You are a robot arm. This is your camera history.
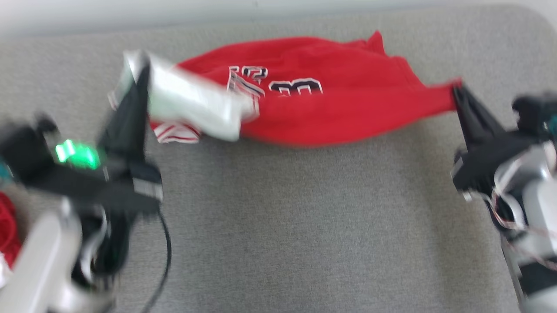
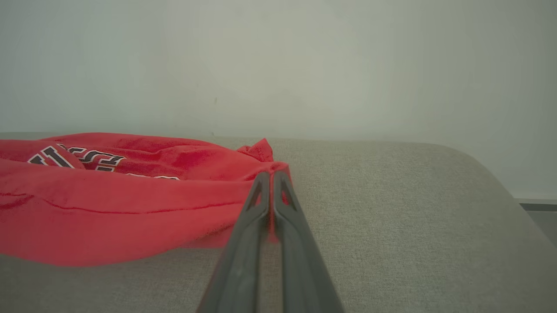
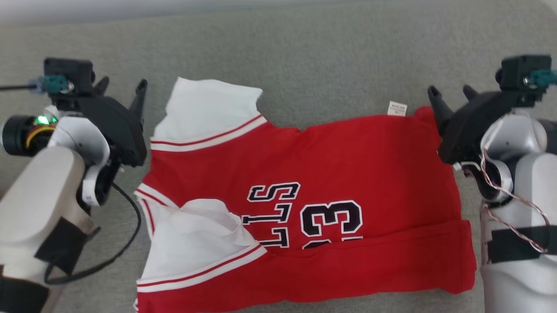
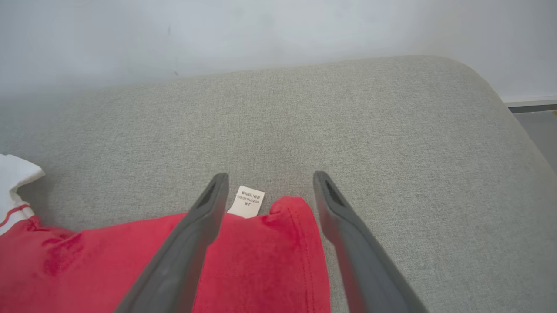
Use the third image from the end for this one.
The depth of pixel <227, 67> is 0.421 m.
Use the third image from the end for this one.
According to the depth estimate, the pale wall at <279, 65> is 0.410 m from the camera.
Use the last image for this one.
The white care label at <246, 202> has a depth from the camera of 0.199 m.
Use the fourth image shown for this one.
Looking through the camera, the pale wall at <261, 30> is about 0.379 m away.
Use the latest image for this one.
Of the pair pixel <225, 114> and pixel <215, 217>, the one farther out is pixel <225, 114>.
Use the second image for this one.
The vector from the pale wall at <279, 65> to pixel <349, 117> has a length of 0.186 m.
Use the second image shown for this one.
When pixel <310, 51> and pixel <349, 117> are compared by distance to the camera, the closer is pixel <310, 51>.
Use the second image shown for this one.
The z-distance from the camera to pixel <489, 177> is 0.307 m.
